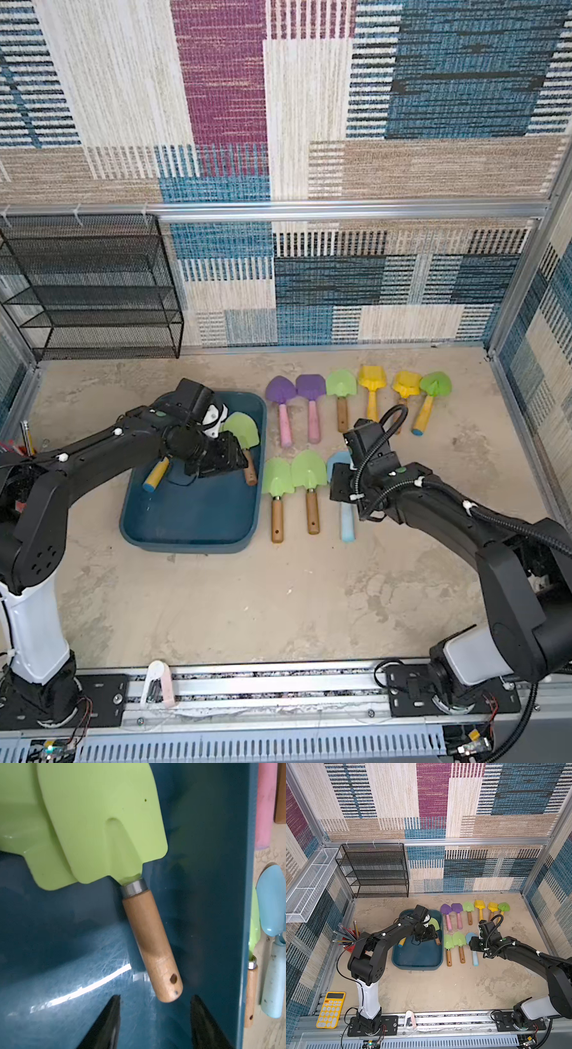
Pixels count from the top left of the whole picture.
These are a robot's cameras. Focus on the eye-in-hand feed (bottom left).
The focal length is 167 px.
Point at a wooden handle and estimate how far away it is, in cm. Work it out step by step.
Location: (151, 944)
Edge pixels: (131, 882), (173, 1001)
Apparent span = √((173 - 131)² + (1001 - 882)²) = 126 px
True span ≈ 8.9 cm
Depth = focal length · true span / apparent span = 167 · 8.9 / 126 = 11.8 cm
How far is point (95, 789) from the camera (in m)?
0.094
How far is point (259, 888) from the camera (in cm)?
21.0
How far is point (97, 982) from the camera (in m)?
0.129
